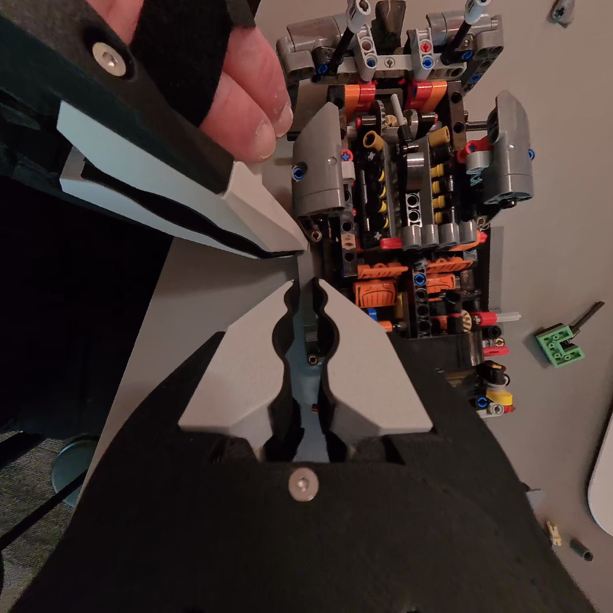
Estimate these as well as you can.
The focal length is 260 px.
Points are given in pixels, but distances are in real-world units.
> Distance, the spot at pixel (602, 561) to the spot at pixel (363, 52)? Reply in plain English.
Around 0.341 metres, point to point.
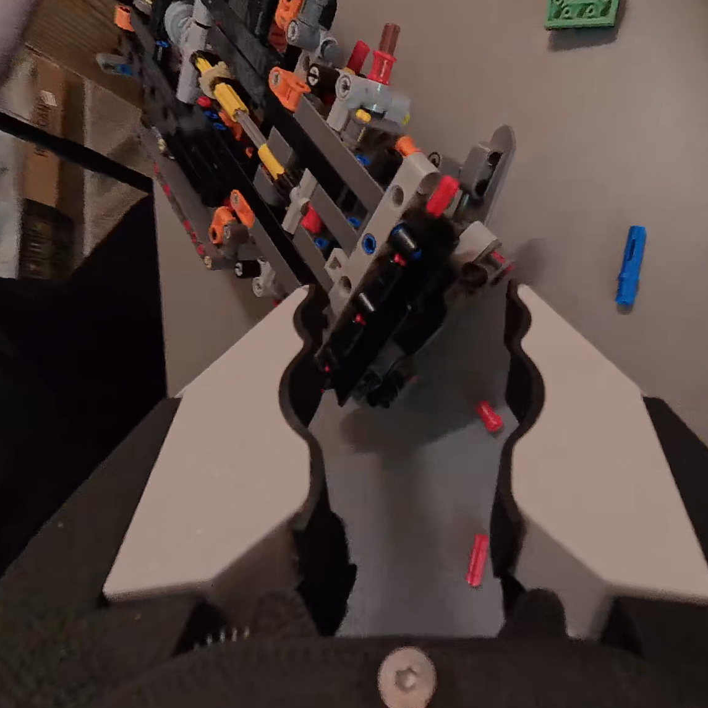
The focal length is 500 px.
> Distance, the spot at pixel (563, 41) to the spot at pixel (109, 64)? Reply in plain English.
Around 0.244 metres, point to point.
